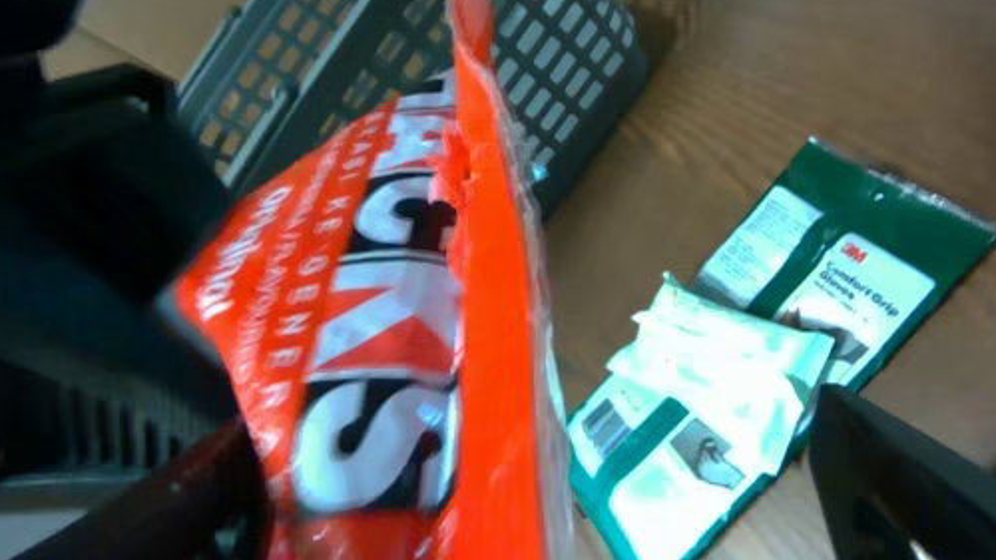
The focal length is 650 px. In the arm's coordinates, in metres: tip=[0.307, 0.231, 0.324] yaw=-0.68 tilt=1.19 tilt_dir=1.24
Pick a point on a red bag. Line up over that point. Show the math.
Red bag: at (363, 287)
Going straight down, the gripper lands at: (526, 452)
Offset right in the picture ~ -0.005 m
Offset up in the picture ~ 0.016 m
Picture right, in the arm's axes = (cos(yaw), sin(yaw)) = (cos(-0.68), sin(-0.68)) = (0.778, -0.629)
Picture up, in the arm's axes = (-sin(yaw), cos(yaw)) = (0.629, 0.778)
Move = offset right * picture right + offset up * picture up = -0.005 * (0.778, -0.629) + 0.016 * (0.629, 0.778) = (0.006, 0.016) m
New position = tip + move = (0.307, 0.231) + (0.006, 0.016) = (0.313, 0.247) m
Length of the move = sqrt(0.006**2 + 0.016**2) = 0.017 m
Lined up already (within 0.02 m)? 0.017 < 0.02, so yes
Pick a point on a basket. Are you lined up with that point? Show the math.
Basket: at (337, 36)
Going straight down, the gripper lands at: (526, 452)
Offset right in the picture ~ -0.206 m
Offset up in the picture ~ 0.308 m
Picture right, in the arm's axes = (cos(yaw), sin(yaw)) = (cos(-0.68), sin(-0.68)) = (0.778, -0.629)
Picture up, in the arm's axes = (-sin(yaw), cos(yaw)) = (0.629, 0.778)
Move = offset right * picture right + offset up * picture up = -0.206 * (0.778, -0.629) + 0.308 * (0.629, 0.778) = (0.033, 0.369) m
New position = tip + move = (0.307, 0.231) + (0.033, 0.369) = (0.340, 0.600) m
Length of the move = sqrt(0.033**2 + 0.369**2) = 0.370 m
Lined up (within 0.02 m)? 0.370 >= 0.02, so no
